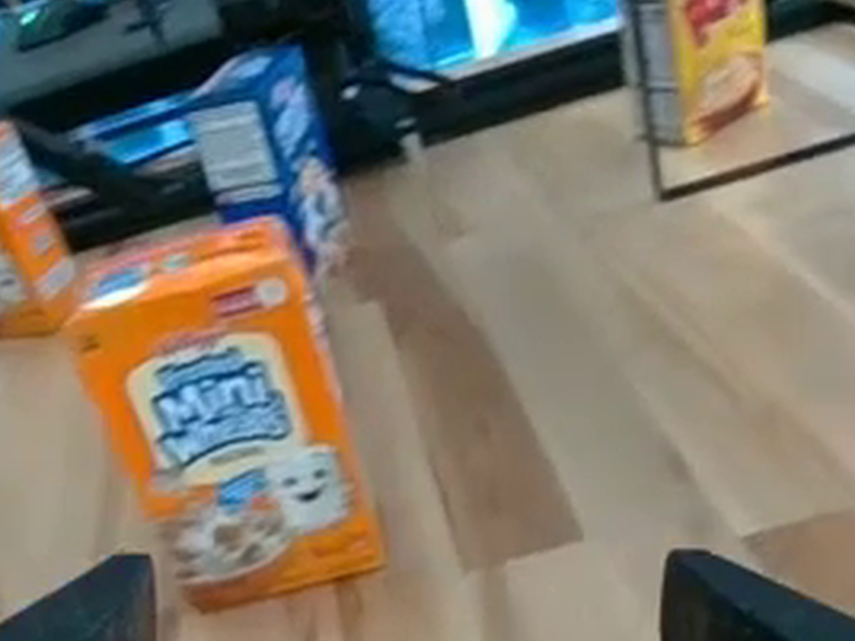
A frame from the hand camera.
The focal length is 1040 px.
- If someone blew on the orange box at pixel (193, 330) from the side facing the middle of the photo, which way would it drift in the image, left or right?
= left
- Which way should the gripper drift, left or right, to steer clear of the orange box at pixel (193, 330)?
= right
